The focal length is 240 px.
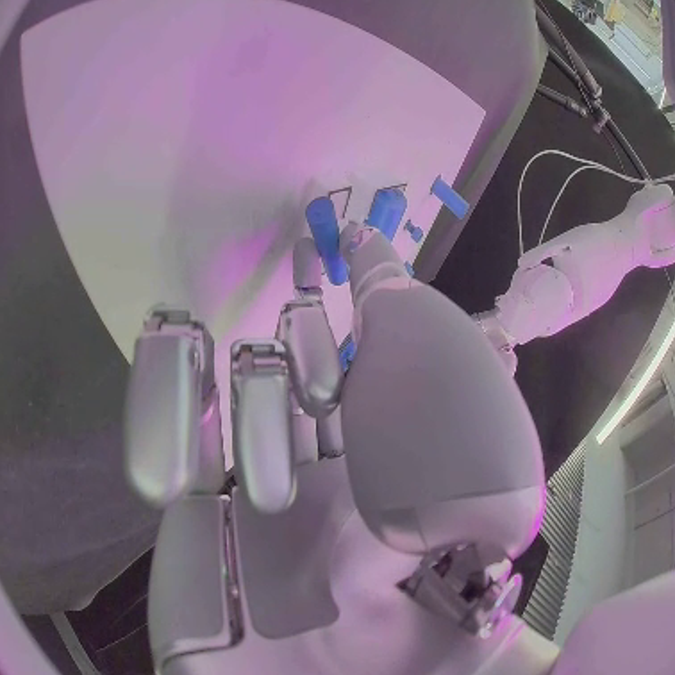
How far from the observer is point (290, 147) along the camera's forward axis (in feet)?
0.308

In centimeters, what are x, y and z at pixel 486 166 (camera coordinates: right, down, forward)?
(31.6, -28.9, 39.7)

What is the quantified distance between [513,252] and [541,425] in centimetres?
67.2

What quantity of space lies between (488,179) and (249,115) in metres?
0.658

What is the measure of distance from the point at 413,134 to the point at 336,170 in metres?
0.080

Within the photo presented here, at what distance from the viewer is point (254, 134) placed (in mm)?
78

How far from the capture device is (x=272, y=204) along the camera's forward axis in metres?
0.108

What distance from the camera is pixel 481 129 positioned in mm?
241

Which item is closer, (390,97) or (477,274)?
(390,97)

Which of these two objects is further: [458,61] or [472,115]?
[472,115]

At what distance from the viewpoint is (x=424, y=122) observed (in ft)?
0.487

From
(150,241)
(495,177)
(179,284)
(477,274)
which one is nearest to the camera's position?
(150,241)

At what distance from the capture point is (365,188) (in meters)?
0.130

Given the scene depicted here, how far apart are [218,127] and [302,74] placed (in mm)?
38

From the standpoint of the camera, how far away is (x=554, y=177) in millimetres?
420

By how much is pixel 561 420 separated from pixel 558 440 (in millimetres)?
91

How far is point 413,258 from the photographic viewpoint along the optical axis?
13.79 inches

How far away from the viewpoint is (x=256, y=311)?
0.153 m

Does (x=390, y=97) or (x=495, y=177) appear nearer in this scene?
(x=390, y=97)

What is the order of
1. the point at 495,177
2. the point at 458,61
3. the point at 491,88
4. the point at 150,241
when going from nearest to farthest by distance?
the point at 150,241 → the point at 458,61 → the point at 491,88 → the point at 495,177

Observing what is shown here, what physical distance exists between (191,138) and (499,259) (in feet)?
2.598

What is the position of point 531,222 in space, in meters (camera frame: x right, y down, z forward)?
(0.548, -0.254, 0.510)

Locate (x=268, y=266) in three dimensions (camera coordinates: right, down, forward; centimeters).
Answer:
(-4.0, -3.2, 13.5)
